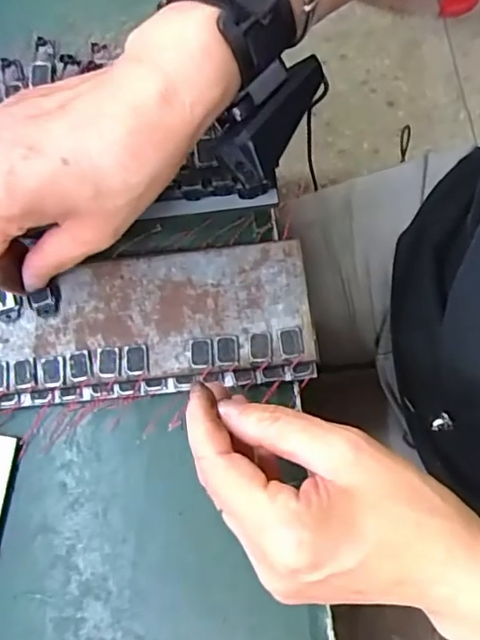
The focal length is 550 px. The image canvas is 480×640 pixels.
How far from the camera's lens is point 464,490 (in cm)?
33.3

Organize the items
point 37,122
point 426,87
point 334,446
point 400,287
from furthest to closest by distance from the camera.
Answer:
point 426,87 > point 400,287 > point 37,122 > point 334,446

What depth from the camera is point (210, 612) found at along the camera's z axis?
281mm

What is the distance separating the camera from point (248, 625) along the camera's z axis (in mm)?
279

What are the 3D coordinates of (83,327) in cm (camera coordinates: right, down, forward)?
(-8.8, 0.4, 31.3)

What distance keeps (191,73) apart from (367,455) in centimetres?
17.6

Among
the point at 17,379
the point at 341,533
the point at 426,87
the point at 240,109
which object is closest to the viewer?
the point at 341,533

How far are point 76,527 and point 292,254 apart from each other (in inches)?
7.57

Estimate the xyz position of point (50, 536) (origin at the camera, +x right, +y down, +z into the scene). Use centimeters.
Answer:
(-10.2, 11.7, 29.4)

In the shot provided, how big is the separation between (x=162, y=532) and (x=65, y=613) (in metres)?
0.064

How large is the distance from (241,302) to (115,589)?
16.8 cm

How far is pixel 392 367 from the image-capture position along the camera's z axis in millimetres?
443

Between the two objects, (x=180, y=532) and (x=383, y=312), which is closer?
(x=180, y=532)

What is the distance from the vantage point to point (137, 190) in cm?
25.2

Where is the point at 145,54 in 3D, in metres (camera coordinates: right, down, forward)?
(-0.041, -0.116, 0.247)

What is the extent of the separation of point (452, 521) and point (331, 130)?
1044 mm

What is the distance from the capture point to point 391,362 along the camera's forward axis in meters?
0.444

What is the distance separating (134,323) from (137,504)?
0.100 m

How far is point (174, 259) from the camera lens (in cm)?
32.0

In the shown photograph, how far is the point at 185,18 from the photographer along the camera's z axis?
0.242 metres

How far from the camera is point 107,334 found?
0.310 metres

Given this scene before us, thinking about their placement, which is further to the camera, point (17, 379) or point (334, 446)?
point (17, 379)

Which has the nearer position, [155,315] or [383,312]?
[155,315]
